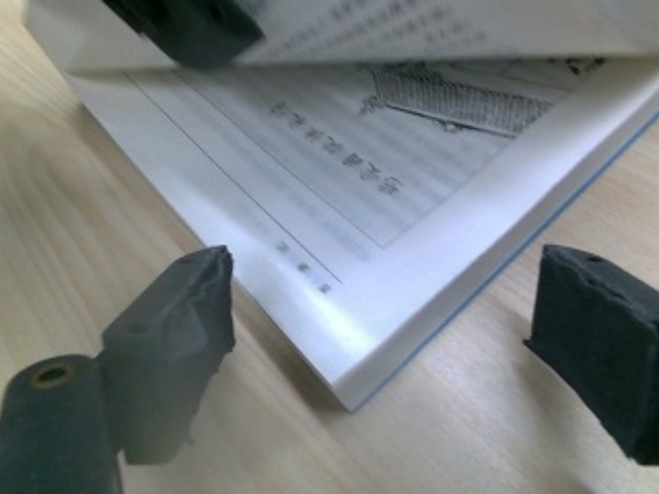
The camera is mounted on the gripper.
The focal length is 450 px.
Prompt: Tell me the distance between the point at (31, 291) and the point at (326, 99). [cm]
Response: 11.7

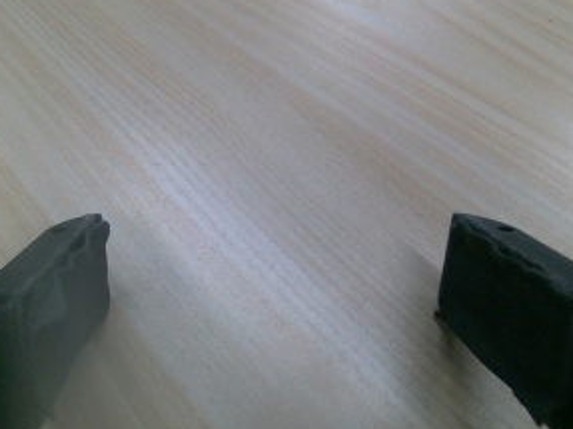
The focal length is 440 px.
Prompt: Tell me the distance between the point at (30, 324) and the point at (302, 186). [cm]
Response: 7.9

